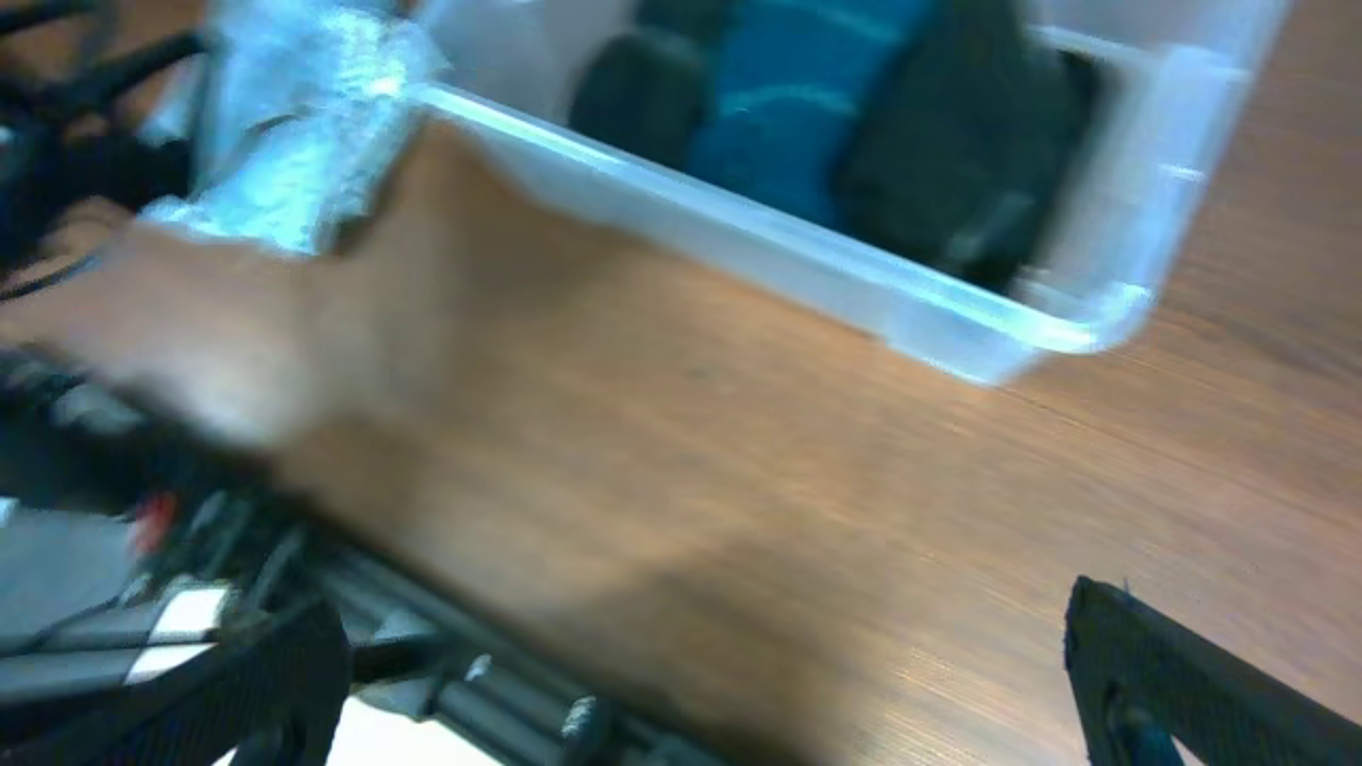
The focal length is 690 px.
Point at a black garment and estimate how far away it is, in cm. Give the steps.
Location: (948, 179)
Opposite edges: (880, 92), (1062, 180)
Size in pixels = sqrt((1062 - 880)^2 + (180 - 92)^2) = 202 px
Physical size ≈ 10.3 cm
Distance from the camera = focal length * physical size / size in pixels = 690 * 10.3 / 202 = 35.2 cm
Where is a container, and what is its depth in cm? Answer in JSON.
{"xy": [1180, 50], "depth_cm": 33.2}
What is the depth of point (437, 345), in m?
0.48
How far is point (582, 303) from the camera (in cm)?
46.8
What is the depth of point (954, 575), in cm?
37.6
